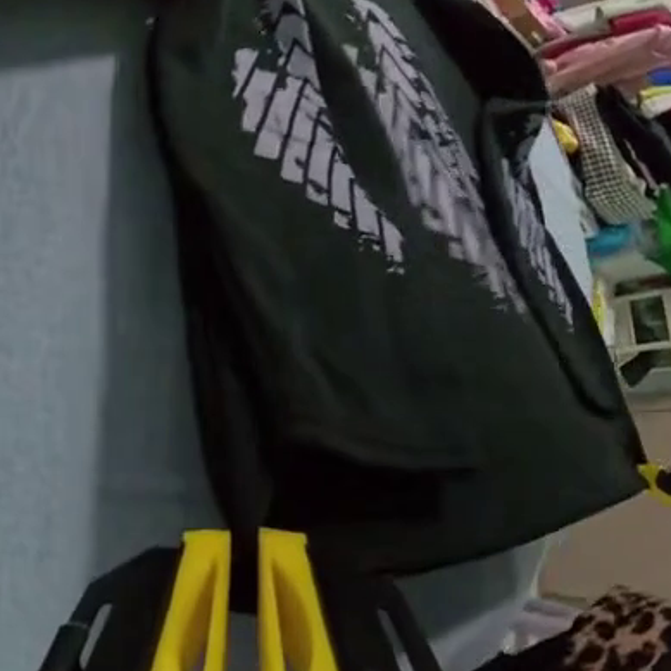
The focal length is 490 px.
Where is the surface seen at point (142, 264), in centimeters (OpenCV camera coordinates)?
(-9.4, -4.0, 24.1)

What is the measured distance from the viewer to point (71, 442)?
188 mm

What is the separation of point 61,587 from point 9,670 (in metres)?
0.04

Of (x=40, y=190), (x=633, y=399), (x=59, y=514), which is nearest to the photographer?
(x=59, y=514)

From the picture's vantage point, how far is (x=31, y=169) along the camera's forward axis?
217mm

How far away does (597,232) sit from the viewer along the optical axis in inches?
69.25

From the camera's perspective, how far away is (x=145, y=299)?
23.6 centimetres

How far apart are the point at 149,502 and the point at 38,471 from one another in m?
0.05

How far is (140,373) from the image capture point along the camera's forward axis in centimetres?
22.1

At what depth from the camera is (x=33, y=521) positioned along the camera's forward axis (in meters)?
0.17

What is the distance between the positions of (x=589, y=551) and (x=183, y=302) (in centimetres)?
247.9

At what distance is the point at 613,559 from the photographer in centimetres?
199.7

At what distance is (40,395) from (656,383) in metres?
2.44

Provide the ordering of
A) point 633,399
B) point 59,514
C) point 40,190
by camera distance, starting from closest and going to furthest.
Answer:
point 59,514
point 40,190
point 633,399

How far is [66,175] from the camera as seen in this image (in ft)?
0.75

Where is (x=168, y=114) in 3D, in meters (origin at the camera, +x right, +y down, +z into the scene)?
(-0.082, -0.126, 0.257)

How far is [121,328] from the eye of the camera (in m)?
0.22

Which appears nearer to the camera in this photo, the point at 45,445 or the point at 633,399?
the point at 45,445

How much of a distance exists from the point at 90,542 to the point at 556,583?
254.3 centimetres

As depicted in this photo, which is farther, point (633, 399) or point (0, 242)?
point (633, 399)

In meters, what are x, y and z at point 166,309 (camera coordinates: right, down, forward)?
(-0.083, -0.016, 0.242)

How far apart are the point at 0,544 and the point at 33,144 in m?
0.20

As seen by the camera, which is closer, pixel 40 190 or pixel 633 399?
pixel 40 190
